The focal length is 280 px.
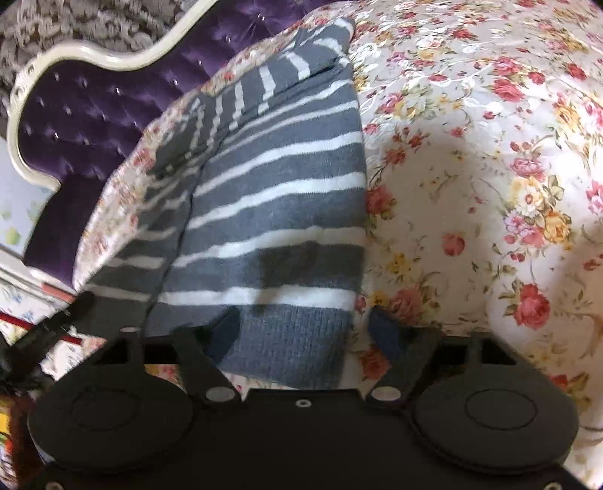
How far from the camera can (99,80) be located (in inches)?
20.45

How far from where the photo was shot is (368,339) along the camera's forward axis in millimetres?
139

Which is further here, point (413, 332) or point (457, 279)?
point (457, 279)

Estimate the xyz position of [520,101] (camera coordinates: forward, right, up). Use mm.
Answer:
(136, 152, 104)

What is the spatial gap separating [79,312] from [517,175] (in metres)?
0.370

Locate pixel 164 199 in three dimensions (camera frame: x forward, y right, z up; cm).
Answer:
(31.9, -17.6, 6.1)

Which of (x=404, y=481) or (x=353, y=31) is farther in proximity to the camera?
(x=353, y=31)

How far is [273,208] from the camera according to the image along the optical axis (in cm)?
20.0

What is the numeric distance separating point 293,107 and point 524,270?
0.235 metres

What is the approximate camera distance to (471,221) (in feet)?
0.448

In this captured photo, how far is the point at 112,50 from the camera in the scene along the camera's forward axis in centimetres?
48.2

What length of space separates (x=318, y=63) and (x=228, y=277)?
0.236 m

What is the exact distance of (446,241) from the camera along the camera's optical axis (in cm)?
14.1

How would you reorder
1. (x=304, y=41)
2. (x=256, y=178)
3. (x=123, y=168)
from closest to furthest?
(x=256, y=178)
(x=304, y=41)
(x=123, y=168)

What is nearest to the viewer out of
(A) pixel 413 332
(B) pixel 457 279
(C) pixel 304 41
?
(A) pixel 413 332

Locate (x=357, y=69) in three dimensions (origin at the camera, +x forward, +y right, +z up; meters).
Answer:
(0.236, 0.051, 0.177)

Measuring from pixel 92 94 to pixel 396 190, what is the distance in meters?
0.849

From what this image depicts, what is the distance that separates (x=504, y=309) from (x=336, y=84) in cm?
22.8

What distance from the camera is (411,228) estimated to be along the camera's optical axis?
0.509ft

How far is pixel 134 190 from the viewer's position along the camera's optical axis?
442 millimetres

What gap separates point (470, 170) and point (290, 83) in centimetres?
21.2

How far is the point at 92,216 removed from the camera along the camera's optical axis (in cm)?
65.3

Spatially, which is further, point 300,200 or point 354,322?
point 300,200
